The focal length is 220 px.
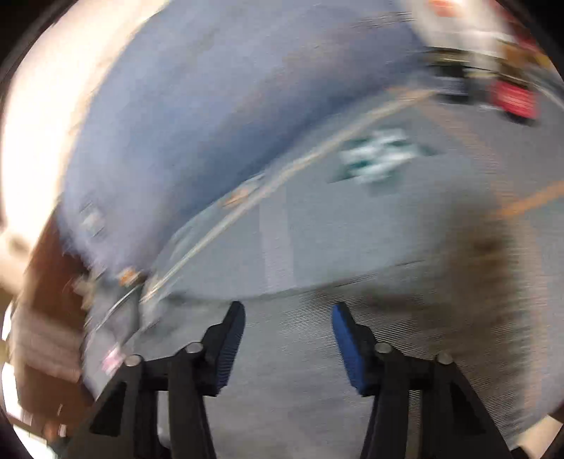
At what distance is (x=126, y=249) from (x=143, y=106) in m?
0.409

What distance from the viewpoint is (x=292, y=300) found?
0.654 feet

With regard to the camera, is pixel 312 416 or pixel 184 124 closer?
pixel 312 416

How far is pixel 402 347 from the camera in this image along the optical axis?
124 millimetres

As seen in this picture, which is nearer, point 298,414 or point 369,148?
point 298,414

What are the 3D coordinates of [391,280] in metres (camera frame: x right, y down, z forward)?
(0.081, 0.023, 0.151)

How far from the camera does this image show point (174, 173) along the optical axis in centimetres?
39.4

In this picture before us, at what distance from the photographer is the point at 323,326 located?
0.173 metres

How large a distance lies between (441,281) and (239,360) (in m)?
0.205

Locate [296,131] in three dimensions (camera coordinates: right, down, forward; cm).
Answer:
(2.0, -21.2, 34.6)

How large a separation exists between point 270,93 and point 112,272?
2.321ft

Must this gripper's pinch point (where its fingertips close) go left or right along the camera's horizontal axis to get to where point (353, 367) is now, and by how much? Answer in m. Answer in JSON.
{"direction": "right", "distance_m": 0.027}

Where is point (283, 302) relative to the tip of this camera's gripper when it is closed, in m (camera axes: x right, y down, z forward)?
(-0.002, 0.014, 0.075)

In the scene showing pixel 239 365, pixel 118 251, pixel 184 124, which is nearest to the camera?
pixel 239 365

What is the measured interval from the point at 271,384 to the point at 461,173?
262mm

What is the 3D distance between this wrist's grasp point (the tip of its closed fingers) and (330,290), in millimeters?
64

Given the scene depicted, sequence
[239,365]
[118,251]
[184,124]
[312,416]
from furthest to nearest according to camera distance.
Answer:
[118,251]
[184,124]
[239,365]
[312,416]

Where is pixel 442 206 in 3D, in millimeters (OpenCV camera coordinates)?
(127, -35, 140)

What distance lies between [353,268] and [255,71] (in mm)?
346

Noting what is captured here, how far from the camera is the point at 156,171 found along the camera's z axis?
1.264 feet

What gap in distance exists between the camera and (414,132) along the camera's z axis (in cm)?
18.5

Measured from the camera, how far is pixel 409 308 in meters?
0.134

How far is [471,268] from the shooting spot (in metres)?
0.112

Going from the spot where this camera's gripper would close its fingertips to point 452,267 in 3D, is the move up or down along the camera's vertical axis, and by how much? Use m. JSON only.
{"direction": "up", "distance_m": 0.024}

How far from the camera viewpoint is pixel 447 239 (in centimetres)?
13.0

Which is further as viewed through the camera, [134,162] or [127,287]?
[127,287]

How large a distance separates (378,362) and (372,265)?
0.103 metres
